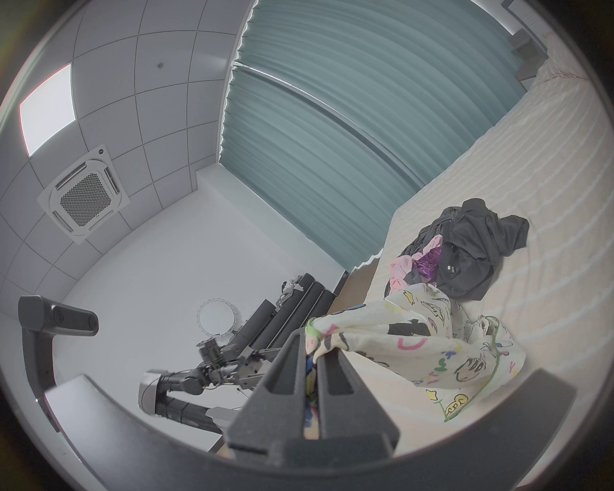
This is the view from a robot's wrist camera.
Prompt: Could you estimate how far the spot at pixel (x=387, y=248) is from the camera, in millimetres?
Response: ~944 mm

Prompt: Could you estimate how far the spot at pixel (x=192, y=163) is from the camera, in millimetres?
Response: ~2030 mm

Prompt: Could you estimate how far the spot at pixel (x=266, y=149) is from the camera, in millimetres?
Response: ~1872 mm

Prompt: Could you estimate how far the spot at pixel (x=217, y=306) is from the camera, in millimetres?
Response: ~1871 mm

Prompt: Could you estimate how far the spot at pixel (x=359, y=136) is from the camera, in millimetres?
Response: ~1281 mm

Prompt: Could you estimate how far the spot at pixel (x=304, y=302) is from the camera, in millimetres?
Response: ~2002 mm

